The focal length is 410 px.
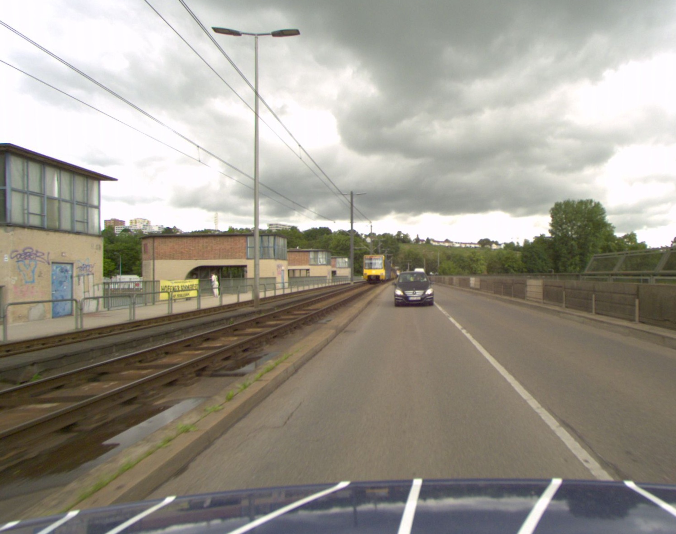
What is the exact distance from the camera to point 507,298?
1890 centimetres

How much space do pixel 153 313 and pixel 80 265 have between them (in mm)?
3053

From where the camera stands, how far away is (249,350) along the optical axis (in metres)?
8.23

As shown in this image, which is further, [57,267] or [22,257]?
[57,267]

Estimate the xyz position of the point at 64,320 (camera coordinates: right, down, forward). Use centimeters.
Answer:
(-938, 192, 1697)

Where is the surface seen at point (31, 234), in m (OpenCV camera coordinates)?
(-9.59, -1.02, 15.73)

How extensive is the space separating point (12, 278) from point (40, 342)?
3970 millimetres

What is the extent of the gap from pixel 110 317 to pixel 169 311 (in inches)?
107

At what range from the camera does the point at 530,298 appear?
1589 centimetres

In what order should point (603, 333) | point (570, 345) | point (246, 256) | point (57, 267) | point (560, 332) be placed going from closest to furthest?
point (570, 345) < point (603, 333) < point (560, 332) < point (57, 267) < point (246, 256)

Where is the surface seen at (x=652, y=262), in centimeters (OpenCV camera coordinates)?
(913, -14, 1035)

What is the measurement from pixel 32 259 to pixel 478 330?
14585 millimetres

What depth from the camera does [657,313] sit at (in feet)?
24.3

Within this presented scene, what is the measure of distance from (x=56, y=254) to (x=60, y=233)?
31.7 inches

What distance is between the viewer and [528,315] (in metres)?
13.4

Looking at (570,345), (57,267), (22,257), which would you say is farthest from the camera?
(57,267)

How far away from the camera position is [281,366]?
23.3 ft

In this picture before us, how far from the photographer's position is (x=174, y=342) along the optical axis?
33.3 ft

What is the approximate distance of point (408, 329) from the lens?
38.3ft

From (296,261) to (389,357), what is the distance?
62.0 metres

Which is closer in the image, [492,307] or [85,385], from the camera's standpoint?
[85,385]

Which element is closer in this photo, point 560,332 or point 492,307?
point 560,332

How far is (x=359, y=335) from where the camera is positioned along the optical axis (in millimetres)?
11173
